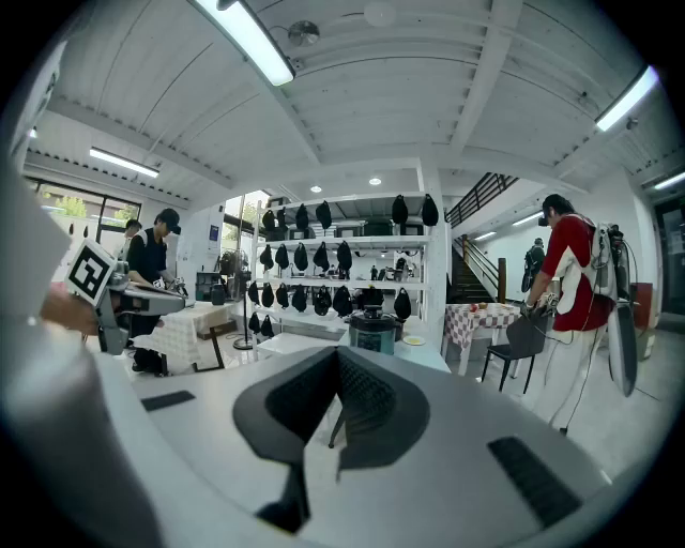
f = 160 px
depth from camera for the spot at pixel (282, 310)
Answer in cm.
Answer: 168.6
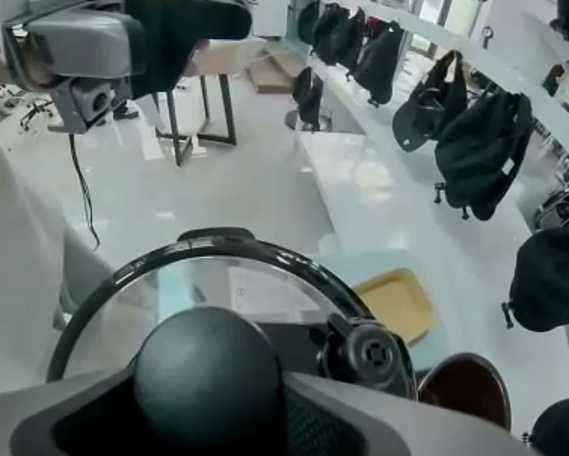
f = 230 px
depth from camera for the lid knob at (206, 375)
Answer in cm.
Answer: 7.8
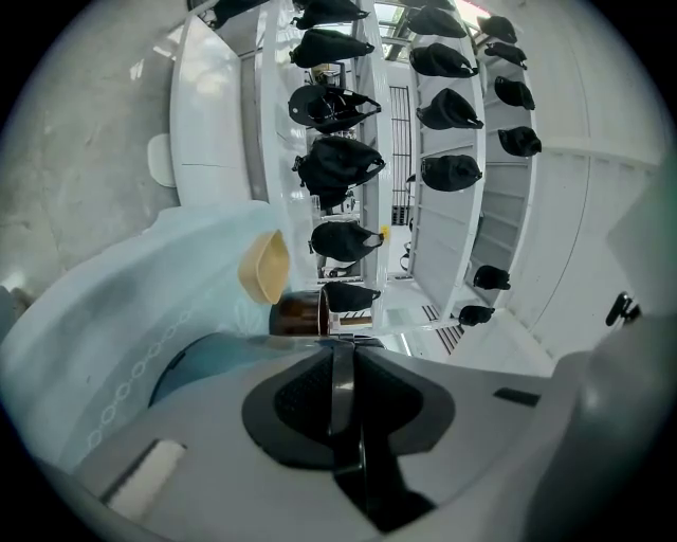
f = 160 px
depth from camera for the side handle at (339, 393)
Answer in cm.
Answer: 9.2
